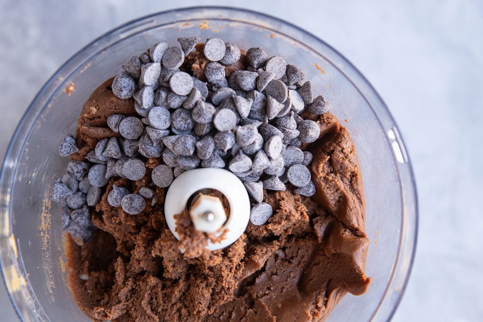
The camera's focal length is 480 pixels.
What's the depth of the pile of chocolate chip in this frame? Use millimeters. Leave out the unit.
218
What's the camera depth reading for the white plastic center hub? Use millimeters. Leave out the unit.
201
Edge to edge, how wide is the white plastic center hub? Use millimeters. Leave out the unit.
37
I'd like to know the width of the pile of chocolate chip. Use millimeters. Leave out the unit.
125
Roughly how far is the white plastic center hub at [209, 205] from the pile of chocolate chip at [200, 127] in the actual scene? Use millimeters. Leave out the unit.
37
